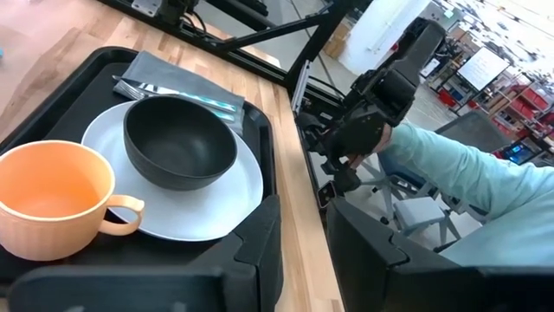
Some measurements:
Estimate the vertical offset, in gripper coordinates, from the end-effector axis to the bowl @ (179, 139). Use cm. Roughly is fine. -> down 7 cm
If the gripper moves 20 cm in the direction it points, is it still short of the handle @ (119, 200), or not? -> no
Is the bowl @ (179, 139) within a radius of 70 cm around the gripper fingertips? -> yes
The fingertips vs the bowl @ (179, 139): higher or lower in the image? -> lower
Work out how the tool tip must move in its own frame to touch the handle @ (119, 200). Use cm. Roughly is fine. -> left 17 cm; down 8 cm; forward 15 cm
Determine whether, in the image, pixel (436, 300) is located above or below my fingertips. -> below
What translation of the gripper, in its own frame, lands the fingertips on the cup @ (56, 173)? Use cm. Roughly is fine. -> left 24 cm; down 6 cm; forward 16 cm
